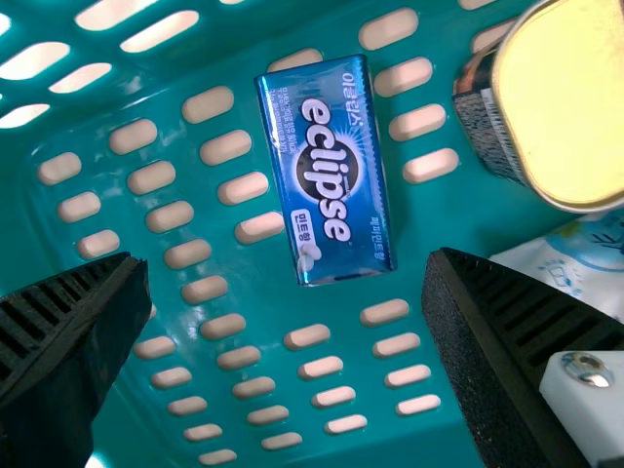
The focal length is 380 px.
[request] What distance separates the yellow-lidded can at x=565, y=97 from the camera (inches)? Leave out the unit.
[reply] 3.8
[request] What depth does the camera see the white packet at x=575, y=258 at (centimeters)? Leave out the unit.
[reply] 12.8
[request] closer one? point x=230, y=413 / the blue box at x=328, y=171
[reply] blue box at x=328, y=171
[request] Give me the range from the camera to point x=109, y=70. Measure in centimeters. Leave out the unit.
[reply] 12.5
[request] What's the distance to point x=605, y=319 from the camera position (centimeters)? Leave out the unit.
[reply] 7.7
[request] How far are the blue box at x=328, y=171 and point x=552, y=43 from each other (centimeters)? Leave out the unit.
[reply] 7.3
